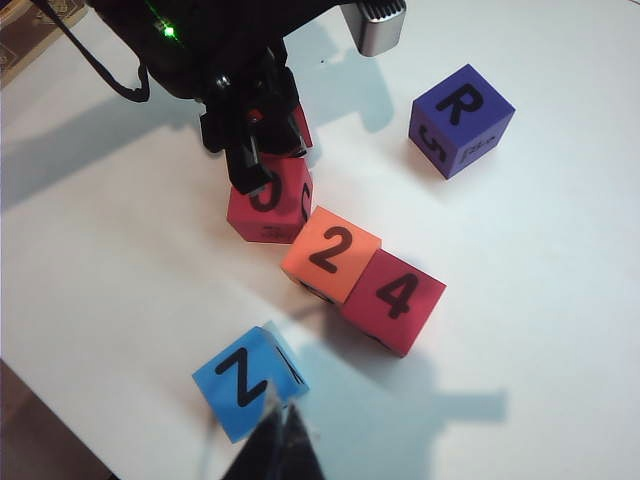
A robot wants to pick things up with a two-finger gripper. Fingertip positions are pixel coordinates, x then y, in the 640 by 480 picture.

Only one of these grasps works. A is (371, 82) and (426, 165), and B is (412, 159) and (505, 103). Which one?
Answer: B

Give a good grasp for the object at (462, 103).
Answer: [[399, 118], [513, 145]]

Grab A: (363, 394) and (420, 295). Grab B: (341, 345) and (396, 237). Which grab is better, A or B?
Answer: B

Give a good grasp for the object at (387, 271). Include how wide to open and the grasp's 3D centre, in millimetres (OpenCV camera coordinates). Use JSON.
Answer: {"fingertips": [[331, 332], [389, 239]], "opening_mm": 79, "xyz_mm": [25, 33, 323]}

